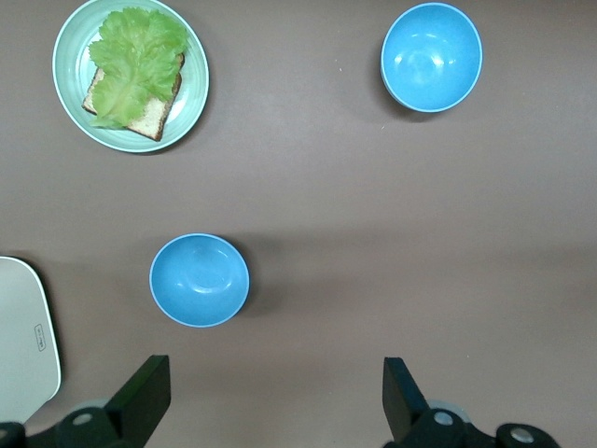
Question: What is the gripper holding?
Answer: Nothing

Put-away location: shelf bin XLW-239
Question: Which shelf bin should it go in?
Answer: It should go in shelf bin XLW-239.

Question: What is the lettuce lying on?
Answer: A slice of bread

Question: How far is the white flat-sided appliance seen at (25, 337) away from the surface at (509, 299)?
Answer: approx. 718 mm

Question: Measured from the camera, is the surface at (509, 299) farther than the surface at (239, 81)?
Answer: yes

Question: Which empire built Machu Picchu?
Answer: The Inca Empire

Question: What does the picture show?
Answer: A grey-brown surface seen from above holds two empty blue bowls, a pale green plate with bread and lettuce, and part of a white object, with black gripper fingers at the bottom edge.

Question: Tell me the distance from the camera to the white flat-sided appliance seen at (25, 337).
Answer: approx. 481 mm

